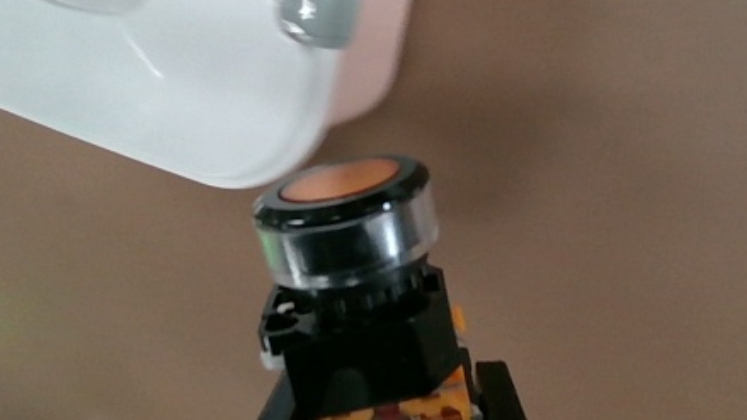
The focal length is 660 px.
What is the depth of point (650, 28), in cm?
39.2
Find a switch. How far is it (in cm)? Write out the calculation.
Location: (351, 255)
Edge pixels: (262, 357), (450, 315)
Span in pixels = sqrt((450 - 262)^2 + (357 - 315)^2) = 193 px
Actual span ≈ 3.6 cm
Depth = focal length * actual span / span in pixels = 660 * 3.6 / 193 = 12.3 cm
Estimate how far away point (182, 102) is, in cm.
33.4
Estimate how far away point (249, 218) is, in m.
0.52
